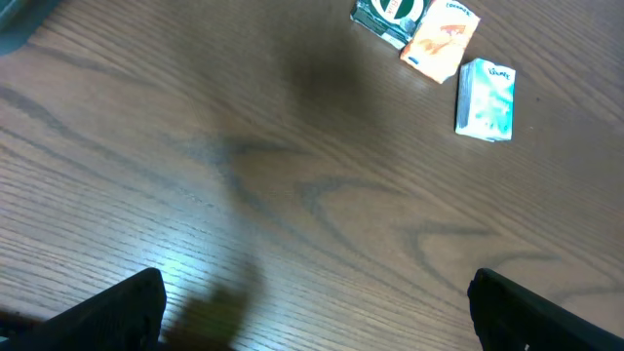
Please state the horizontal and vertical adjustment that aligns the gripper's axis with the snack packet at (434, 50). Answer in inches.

right 4.5; up 1.9

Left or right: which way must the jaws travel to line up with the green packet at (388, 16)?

right

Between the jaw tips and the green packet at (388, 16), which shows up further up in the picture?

the green packet at (388, 16)

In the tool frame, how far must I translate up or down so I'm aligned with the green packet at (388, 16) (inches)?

up 3.0

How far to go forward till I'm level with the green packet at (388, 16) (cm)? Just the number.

25.4

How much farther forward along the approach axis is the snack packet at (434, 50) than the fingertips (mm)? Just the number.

253

